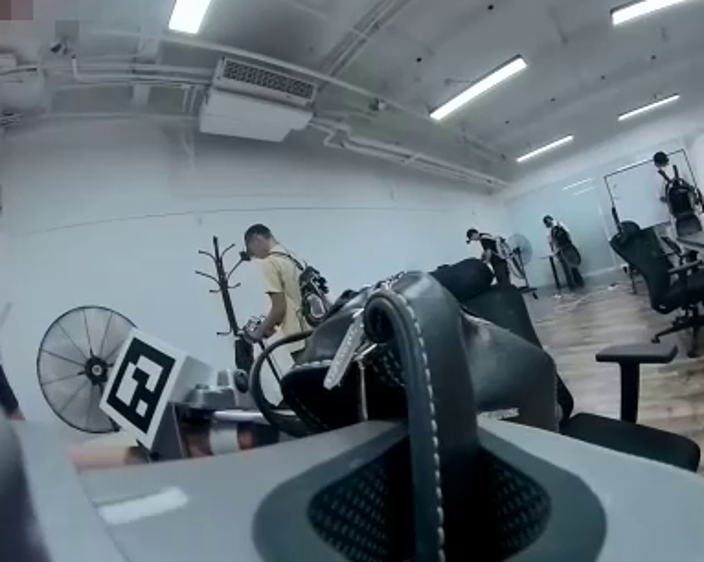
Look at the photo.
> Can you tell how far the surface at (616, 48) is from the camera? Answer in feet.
7.0
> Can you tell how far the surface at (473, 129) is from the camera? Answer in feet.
15.0
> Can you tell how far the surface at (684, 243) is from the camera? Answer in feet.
3.6
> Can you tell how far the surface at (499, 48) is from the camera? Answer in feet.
8.7
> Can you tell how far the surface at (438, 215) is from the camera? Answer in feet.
14.8
